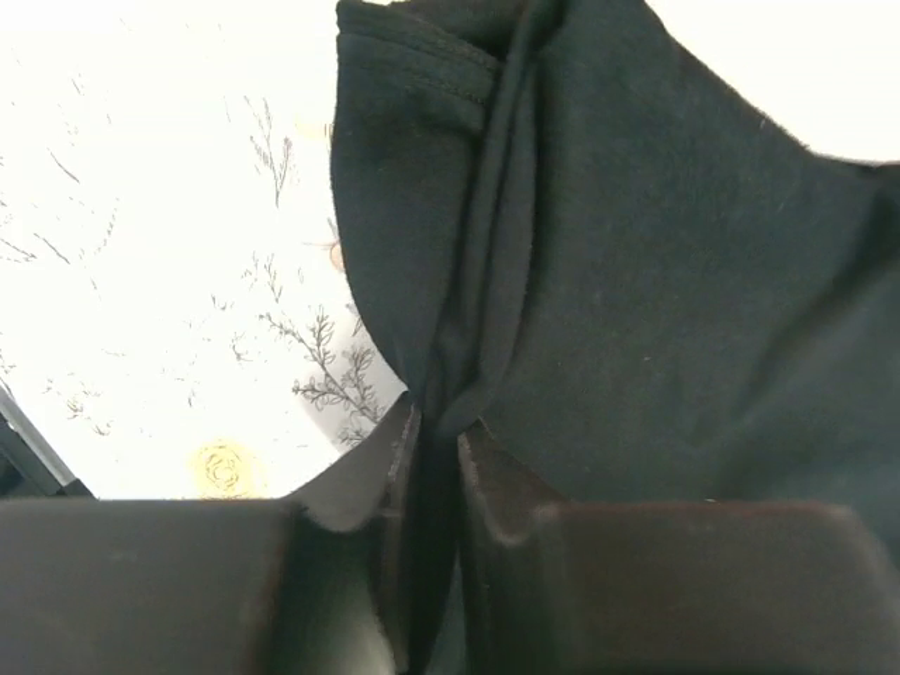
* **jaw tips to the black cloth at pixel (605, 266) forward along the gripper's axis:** 51 mm
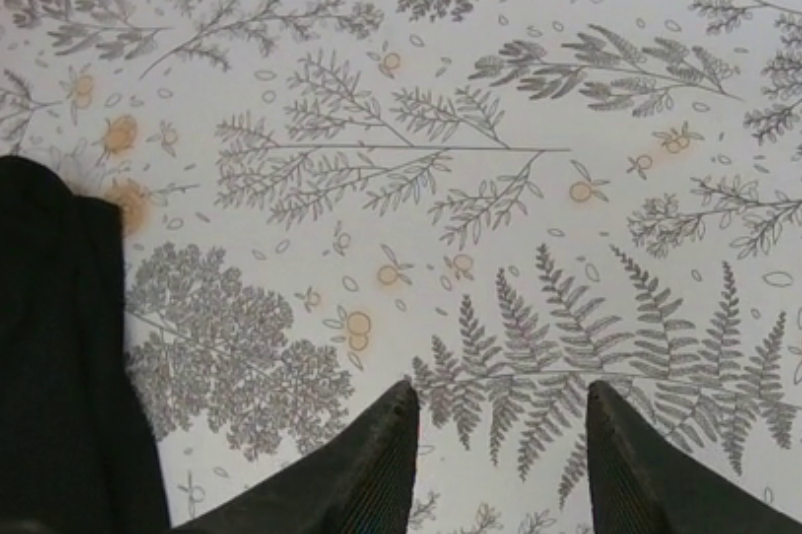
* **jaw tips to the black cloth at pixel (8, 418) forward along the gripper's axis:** 98 mm
